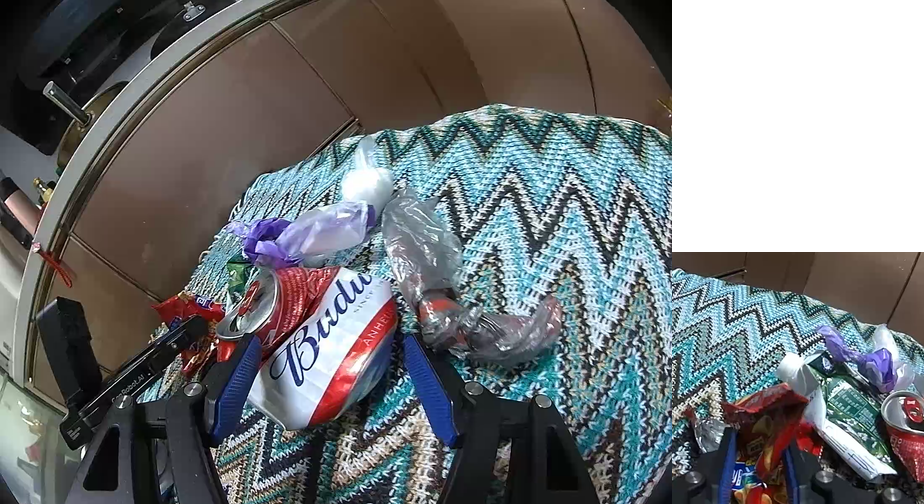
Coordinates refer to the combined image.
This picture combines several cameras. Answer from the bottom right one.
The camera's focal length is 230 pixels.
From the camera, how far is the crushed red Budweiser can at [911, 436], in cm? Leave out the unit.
14.3
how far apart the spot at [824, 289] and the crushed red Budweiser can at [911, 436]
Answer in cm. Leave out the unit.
103.3
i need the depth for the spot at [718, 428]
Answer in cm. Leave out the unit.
12.7
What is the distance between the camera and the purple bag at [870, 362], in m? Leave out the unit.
0.171
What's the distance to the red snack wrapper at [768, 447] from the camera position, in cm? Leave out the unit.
10.0
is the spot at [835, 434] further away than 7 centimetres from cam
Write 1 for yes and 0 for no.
1
